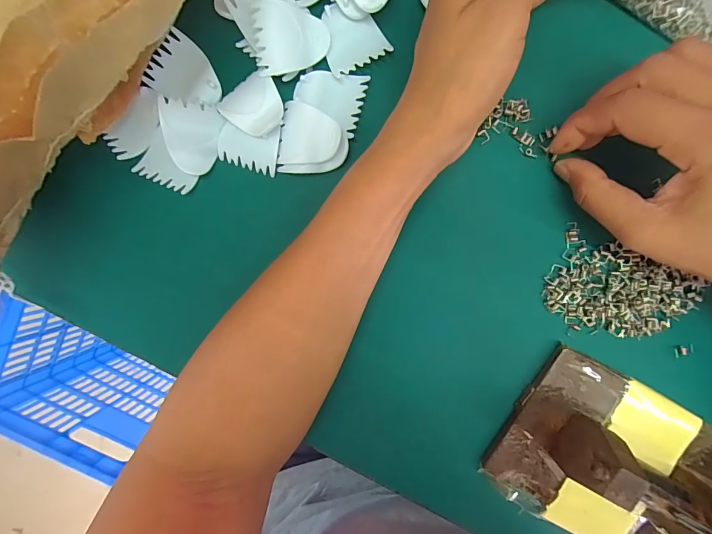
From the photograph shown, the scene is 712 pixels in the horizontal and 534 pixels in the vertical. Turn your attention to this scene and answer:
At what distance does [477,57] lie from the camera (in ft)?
0.536

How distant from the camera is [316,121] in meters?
0.229

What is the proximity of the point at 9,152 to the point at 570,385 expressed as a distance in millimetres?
342

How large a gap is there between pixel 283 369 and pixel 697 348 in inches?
10.40

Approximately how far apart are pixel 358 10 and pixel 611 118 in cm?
15.4

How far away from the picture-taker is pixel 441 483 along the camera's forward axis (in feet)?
0.843

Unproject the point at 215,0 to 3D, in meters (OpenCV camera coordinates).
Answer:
(-0.090, -0.171, 0.231)

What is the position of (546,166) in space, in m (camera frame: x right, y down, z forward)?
(0.122, -0.064, 0.231)

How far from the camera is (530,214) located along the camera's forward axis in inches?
9.42

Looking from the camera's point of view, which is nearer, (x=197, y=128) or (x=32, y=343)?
(x=197, y=128)

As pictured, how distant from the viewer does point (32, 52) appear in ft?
0.532

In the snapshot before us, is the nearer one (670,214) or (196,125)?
(670,214)

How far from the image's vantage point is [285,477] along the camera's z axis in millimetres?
386

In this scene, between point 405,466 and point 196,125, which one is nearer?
point 196,125

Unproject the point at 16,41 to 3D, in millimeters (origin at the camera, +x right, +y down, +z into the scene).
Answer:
(-145, -97, 155)

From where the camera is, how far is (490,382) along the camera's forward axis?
254 mm

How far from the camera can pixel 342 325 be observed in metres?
0.208

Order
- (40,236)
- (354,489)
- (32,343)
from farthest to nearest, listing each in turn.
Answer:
1. (32,343)
2. (354,489)
3. (40,236)

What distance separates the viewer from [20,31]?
0.153 m

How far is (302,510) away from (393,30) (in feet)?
1.300

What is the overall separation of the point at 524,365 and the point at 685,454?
111 millimetres

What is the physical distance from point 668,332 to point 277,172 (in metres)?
0.275

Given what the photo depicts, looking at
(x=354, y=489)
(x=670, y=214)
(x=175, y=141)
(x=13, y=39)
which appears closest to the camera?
(x=13, y=39)
